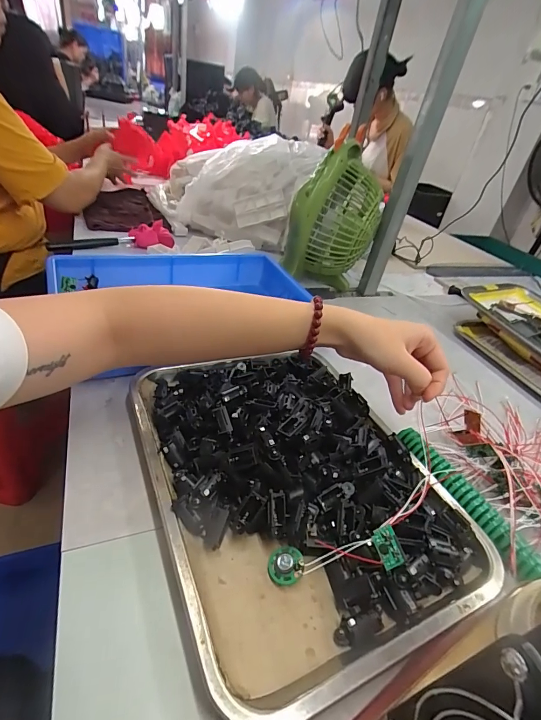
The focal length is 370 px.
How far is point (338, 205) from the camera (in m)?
0.616
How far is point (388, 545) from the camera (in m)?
0.287
